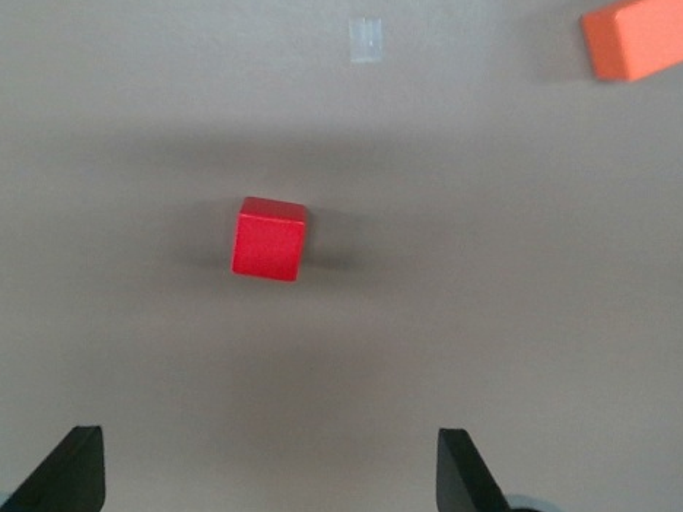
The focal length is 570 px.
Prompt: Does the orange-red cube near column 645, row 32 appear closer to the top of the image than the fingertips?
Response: yes

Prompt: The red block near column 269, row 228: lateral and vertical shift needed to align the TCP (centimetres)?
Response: 1.9 to the left; 4.0 up

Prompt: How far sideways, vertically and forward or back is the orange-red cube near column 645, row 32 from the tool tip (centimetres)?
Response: 23.7 to the right; 17.4 up; 22.9 forward

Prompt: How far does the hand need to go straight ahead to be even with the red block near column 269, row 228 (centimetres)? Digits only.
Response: 25.5

